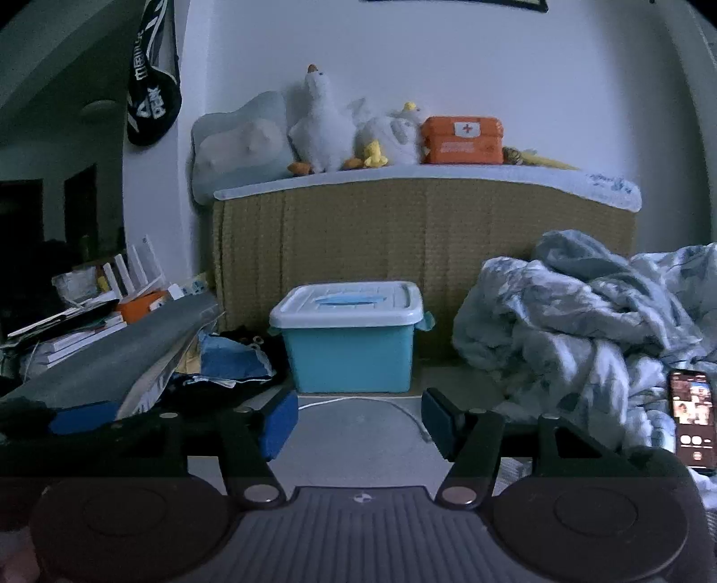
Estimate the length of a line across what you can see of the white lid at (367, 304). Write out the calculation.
Actual span ≈ 26.0 cm
Edges: (276, 306), (422, 303)
Span in the image = √((422 − 276)² + (306 − 303)²) = 146 px
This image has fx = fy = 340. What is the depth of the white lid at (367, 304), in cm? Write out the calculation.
Distance from the camera = focal length × actual span ÷ span in the image = 340 × 26.0 ÷ 146 = 60.5 cm
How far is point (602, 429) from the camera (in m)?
0.30
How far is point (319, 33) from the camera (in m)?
0.74
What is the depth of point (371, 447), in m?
0.46
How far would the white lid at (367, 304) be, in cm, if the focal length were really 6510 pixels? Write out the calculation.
Distance from the camera = focal length × actual span ÷ span in the image = 6510 × 26.0 ÷ 146 = 1159.3 cm
